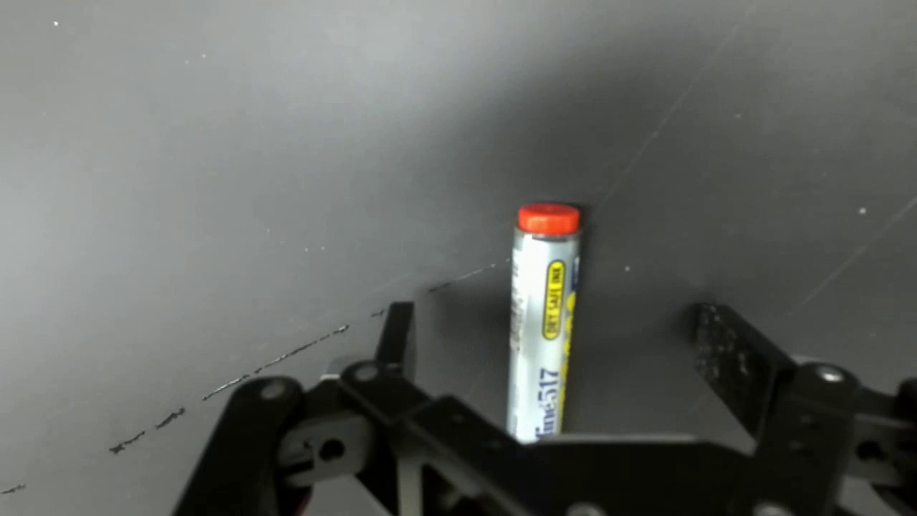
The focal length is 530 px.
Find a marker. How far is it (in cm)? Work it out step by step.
Pixel: (546, 242)
Endpoints: (510, 321), (571, 324)
Apparent size = sqrt((571 - 510)^2 + (324 - 321)^2) = 61 px
True size: about 1.8 cm
Depth = focal length * true size / apparent size = 530 * 1.8 / 61 = 15.6 cm
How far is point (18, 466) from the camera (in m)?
0.24
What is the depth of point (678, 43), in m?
0.14
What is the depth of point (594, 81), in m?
0.14
